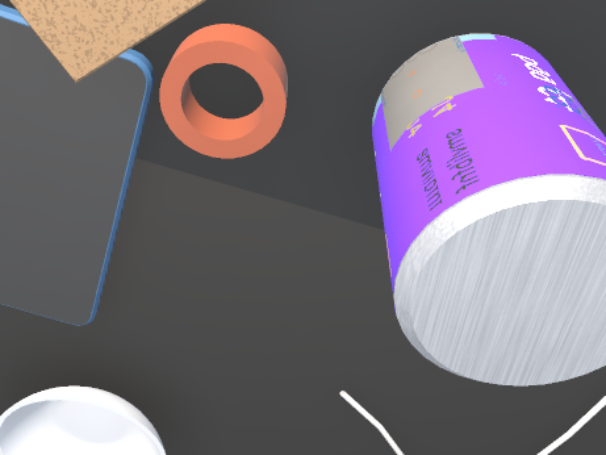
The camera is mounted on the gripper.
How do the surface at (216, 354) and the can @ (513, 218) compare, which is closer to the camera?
the can @ (513, 218)
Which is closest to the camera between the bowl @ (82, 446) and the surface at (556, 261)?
the surface at (556, 261)
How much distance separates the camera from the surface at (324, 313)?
about 333 millimetres
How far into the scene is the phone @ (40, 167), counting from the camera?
about 275 millimetres
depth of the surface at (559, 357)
about 189 millimetres
